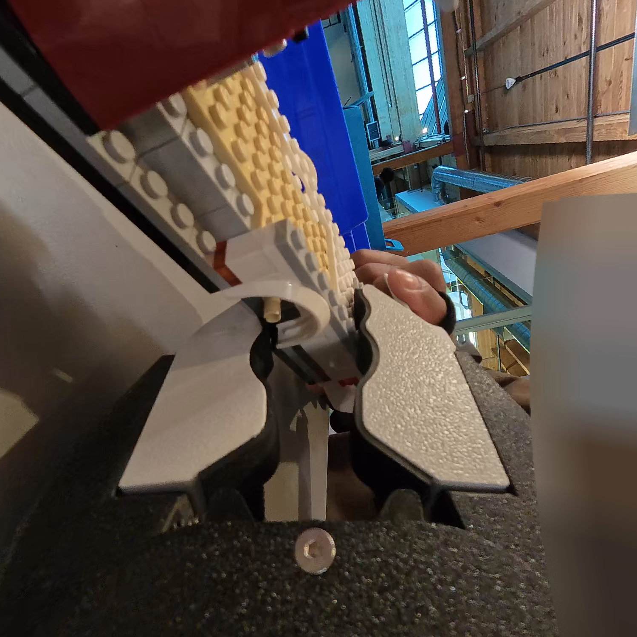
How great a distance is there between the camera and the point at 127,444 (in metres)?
0.07

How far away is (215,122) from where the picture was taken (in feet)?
0.23

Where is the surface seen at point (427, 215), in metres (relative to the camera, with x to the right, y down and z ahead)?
(0.561, -0.531, 1.768)

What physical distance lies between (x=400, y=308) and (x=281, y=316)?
4.1 cm

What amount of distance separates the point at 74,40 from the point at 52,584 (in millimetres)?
75

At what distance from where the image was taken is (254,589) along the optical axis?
0.05 meters

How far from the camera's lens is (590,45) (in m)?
2.85

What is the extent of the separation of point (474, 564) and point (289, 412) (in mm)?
241

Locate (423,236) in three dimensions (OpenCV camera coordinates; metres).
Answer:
(0.541, -0.427, 1.775)

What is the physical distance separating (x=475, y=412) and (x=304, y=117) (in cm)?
39.3

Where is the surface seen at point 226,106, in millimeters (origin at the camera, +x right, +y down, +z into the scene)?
(-20, -47, 75)

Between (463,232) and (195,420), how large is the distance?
1.91 meters

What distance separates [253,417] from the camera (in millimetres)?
75

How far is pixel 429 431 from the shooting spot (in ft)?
0.24

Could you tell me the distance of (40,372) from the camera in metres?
0.09

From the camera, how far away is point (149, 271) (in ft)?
0.47

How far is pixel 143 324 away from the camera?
0.434 feet

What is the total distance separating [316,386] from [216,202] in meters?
0.31
